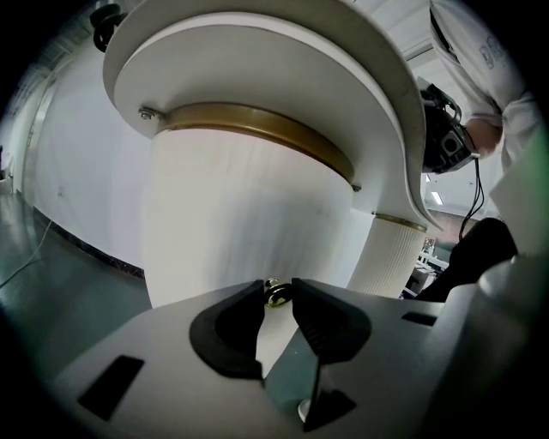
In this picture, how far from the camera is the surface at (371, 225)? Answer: Looking through the camera, the surface at (371, 225) is about 0.59 m away.
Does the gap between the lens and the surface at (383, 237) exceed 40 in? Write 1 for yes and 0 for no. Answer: 0
